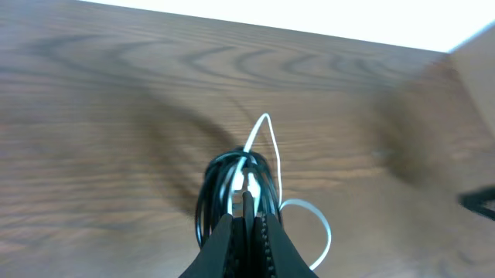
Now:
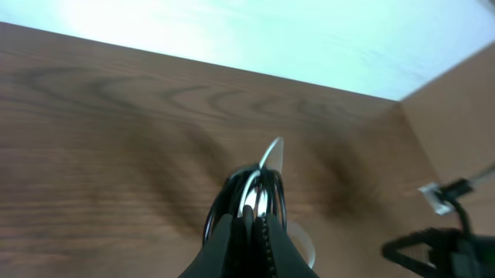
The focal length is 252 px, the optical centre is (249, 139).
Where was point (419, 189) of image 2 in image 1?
[472, 149]
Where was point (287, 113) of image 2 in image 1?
[321, 72]
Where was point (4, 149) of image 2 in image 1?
[30, 125]
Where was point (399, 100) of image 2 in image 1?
[448, 51]
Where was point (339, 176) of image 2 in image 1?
[384, 139]
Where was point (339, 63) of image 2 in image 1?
[380, 10]
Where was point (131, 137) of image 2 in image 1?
[156, 107]
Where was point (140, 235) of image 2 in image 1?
[175, 208]
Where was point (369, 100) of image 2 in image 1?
[413, 52]
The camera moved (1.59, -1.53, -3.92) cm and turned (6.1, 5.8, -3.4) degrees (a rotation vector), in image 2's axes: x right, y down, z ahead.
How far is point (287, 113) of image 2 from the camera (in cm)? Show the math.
Same point in image 1: (321, 72)
Lens distortion: small
With the camera's turn undone = (321, 72) rotated by (-6.1, -5.8, 3.4) degrees = (296, 105)
Disparity in x = 296 - 287 = 9 px, too small to triangulate
Depth by eye ≈ 60.6 cm
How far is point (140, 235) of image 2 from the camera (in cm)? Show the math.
Same point in image 1: (175, 208)
Lens distortion: small
With the camera's turn undone = (175, 208) rotated by (-6.1, -5.8, 3.4) degrees = (138, 235)
Disparity in x = 138 - 140 = -2 px, too small to triangulate
Depth by eye ≈ 33.8 cm
